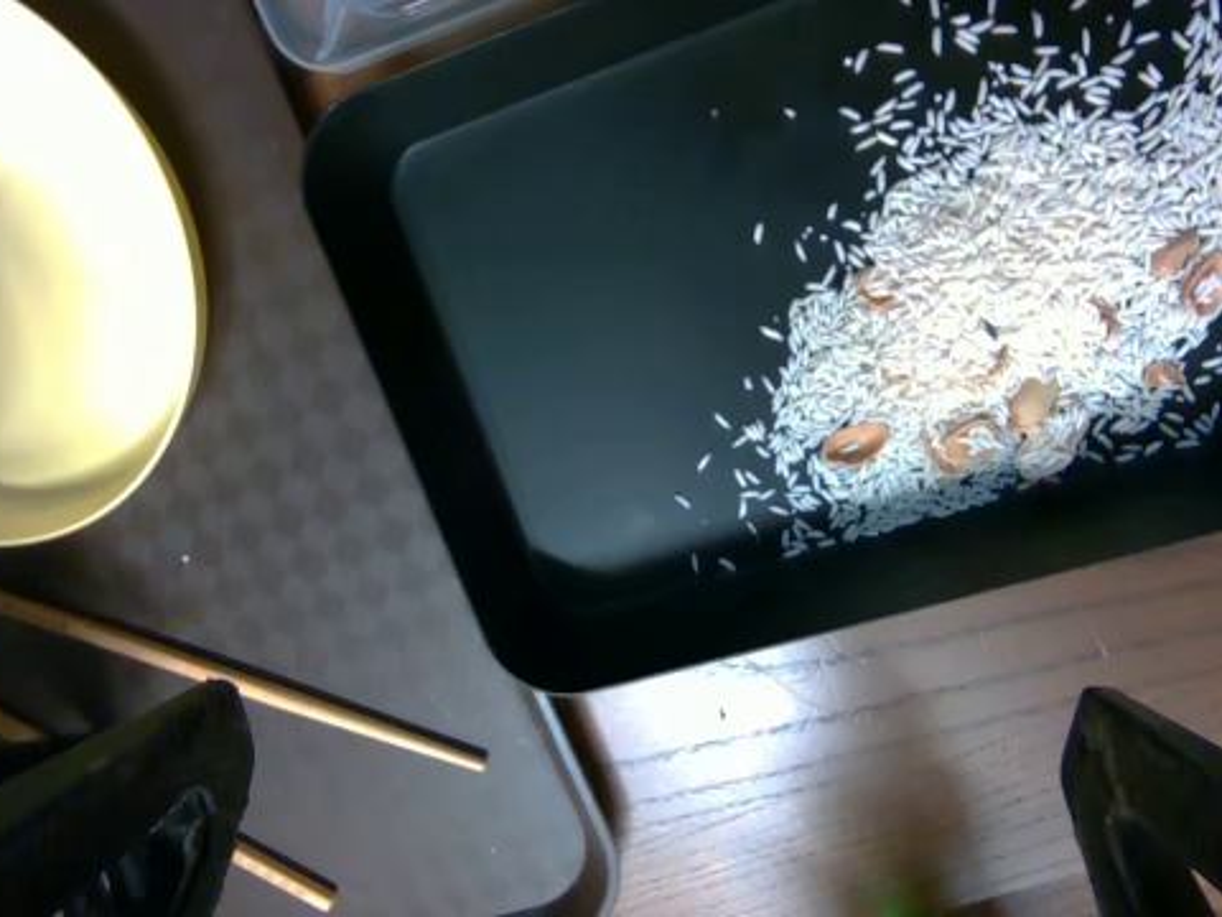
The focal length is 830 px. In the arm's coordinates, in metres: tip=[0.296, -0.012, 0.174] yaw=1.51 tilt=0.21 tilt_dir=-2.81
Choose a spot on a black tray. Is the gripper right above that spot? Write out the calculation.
Black tray: at (533, 179)
Spot straight below the gripper: (695, 432)
Gap right in the picture ≈ -0.052 m
Gap up in the picture ≈ 0.079 m
Picture right, in the arm's axes = (cos(yaw), sin(yaw)) = (cos(1.51), sin(1.51)) = (0.061, 0.998)
Picture up, in the arm's axes = (-sin(yaw), cos(yaw)) = (-0.998, 0.061)
Move = gap right × picture right + gap up × picture up = -0.052 × (0.061, 0.998) + 0.079 × (-0.998, 0.061) = (-0.082, -0.047) m
Target = tip + move = (0.296, -0.012) + (-0.082, -0.047) = (0.214, -0.059) m
Length of the move = √((-0.082)² + (-0.047)²) = 0.095 m
Lined up (within 0.02 m)? 0.095 ≥ 0.02, so no
